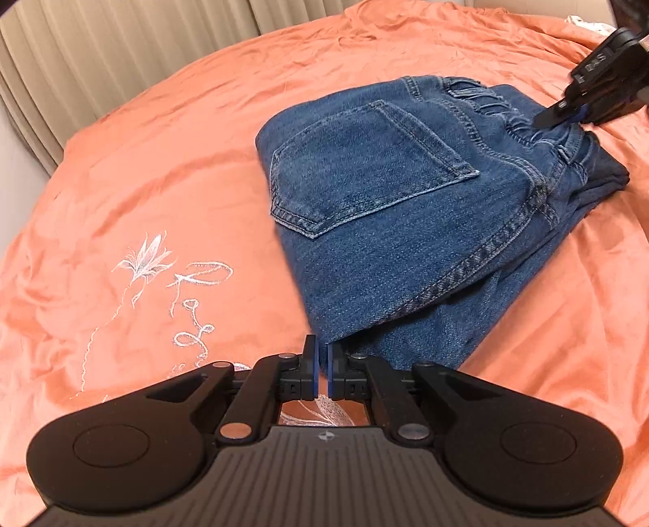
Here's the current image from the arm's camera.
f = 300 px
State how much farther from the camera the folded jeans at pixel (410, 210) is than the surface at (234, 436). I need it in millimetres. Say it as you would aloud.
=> One hundred nine millimetres.
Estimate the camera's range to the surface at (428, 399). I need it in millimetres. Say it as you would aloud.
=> Seventy-nine millimetres.
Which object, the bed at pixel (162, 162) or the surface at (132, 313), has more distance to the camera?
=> The bed at pixel (162, 162).
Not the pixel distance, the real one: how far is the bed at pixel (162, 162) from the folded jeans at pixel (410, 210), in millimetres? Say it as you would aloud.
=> Three hundred thirty-five millimetres.
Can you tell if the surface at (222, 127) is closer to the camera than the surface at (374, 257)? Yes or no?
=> No.
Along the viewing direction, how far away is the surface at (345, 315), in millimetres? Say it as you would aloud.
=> One hundred forty-eight millimetres.
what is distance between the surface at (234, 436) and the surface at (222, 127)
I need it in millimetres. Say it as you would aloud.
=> Four hundred fourteen millimetres.
